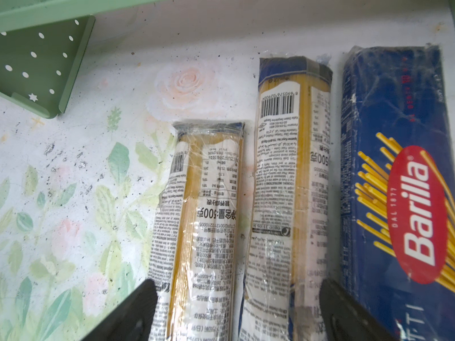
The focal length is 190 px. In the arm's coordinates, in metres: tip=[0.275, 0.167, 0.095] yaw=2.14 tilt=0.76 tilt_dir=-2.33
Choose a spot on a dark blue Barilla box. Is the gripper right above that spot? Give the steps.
Dark blue Barilla box: pixel (407, 191)
Spot straight below the gripper: (253, 270)
Offset right in the picture: about 0.108 m
Offset up in the picture: about 0.050 m
Picture right, in the arm's axes = (cos(yaw), sin(yaw)) = (cos(2.14), sin(2.14)) = (-0.539, 0.842)
Picture up, in the arm's axes = (-sin(yaw), cos(yaw)) = (-0.842, -0.539)
Move = offset right * picture right + offset up * picture up = 0.108 * (-0.539, 0.842) + 0.050 * (-0.842, -0.539) = (-0.100, 0.064) m
Goal = tip + move = (0.275, 0.167) + (-0.100, 0.064) = (0.175, 0.231) m
Length of the move = sqrt((-0.100)^2 + 0.064^2) = 0.119 m
Lined up (within 0.02 m)? 0.119 >= 0.02, so no
